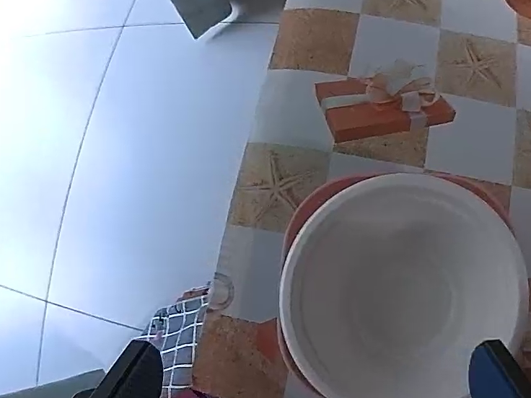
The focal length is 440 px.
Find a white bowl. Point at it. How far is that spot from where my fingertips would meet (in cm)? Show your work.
Where the fingertips would meet: pixel (314, 342), depth ≈ 13.1 cm
White bowl: pixel (402, 306), depth ≈ 26.5 cm
Forward = object depth - fingertip depth = 26.5 - 13.1 = 13.4 cm
Right of the fingertips ≈ 5.3 cm
Down from the fingertips ≈ 1.4 cm
Distance = sqrt(forward^2 + right^2 + down^2) = sqrt(13.4^2 + 5.3^2 + 1.4^2) = 14.5 cm
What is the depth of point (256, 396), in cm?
28.3
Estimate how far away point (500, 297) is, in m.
0.229
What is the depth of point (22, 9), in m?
1.117
